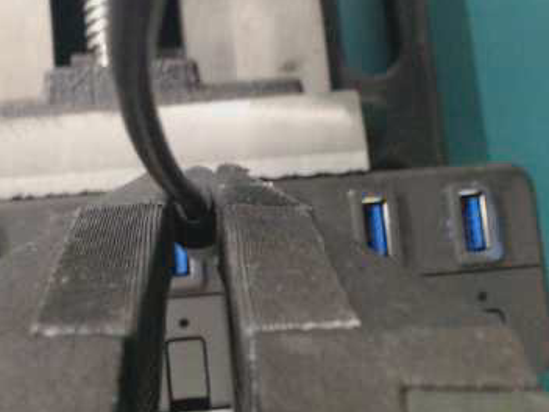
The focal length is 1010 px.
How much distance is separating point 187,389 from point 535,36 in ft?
0.47

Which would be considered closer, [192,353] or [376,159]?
[192,353]

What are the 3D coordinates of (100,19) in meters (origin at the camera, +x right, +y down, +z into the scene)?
(-0.038, -0.041, 0.221)

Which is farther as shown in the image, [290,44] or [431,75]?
[431,75]

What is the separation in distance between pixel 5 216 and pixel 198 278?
4.1 cm

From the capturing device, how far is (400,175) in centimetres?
21.4

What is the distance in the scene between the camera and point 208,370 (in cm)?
20.3

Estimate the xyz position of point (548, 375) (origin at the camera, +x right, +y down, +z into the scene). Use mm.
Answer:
(70, 44, 268)

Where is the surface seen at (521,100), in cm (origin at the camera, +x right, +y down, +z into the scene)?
(6.6, -2.8, 27.7)

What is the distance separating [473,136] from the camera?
274 millimetres

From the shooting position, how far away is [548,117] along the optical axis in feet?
0.91

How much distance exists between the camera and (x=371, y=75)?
266 millimetres

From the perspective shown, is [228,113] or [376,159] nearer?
[228,113]

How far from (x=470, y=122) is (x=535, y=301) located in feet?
0.24

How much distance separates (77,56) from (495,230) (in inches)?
4.28

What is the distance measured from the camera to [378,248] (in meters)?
0.21

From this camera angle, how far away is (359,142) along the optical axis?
0.21 metres

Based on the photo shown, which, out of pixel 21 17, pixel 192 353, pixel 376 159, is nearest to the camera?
pixel 192 353

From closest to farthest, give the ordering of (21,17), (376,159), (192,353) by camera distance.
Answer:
(192,353)
(21,17)
(376,159)

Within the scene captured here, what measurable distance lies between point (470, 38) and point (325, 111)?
0.08 meters

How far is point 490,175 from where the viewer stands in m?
0.22

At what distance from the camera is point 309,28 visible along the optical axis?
0.24 metres

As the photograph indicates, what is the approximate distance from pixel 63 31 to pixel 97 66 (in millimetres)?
39
